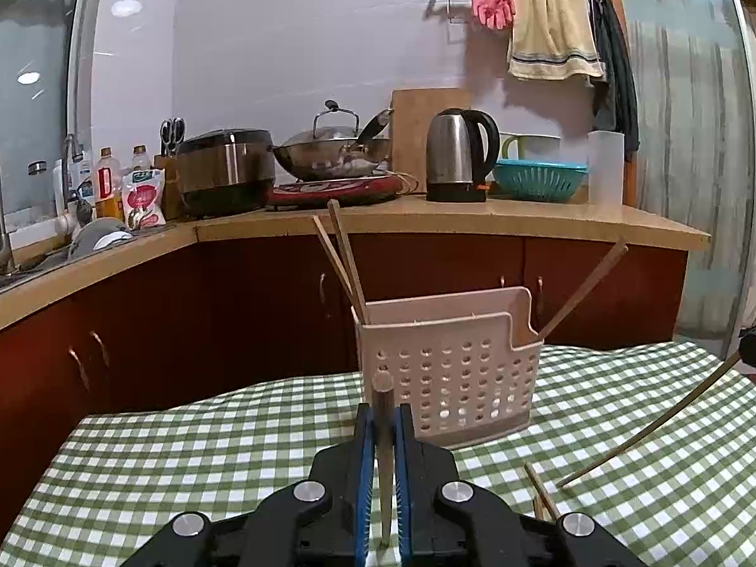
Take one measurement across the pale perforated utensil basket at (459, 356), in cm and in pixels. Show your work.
True size ≈ 15.4 cm
Opposite edges: (443, 295), (459, 445)
Size in pixels = √((459 − 443)² + (445 − 295)²) = 151 px
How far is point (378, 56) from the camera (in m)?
1.069
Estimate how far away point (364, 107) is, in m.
1.149
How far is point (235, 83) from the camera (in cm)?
118.8
